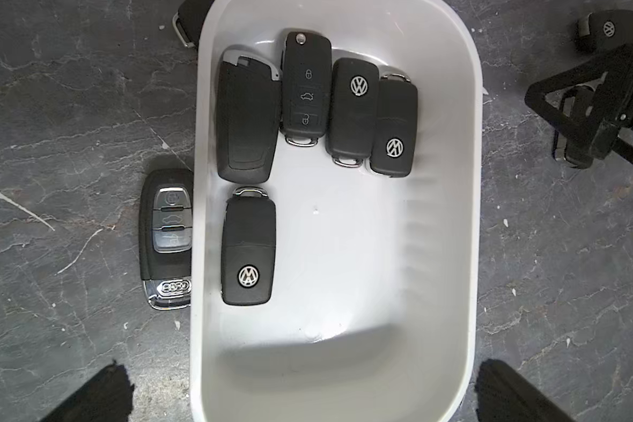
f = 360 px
- Suppose the silver-buttoned key at (164, 238) moved straight down the image without any sideways drift. Would it end up in the right half of the frame?
(a) yes
(b) no
- b
- To centre the storage box at (436, 238) in the frame, would a left or right pan of the camera help?
(a) right
(b) left
- a
- Suppose you stand behind the camera facing the same way. Which shoulder, left or right, is the silver-buttoned key at (164, 238) closer to?
(a) left
(b) right
- a
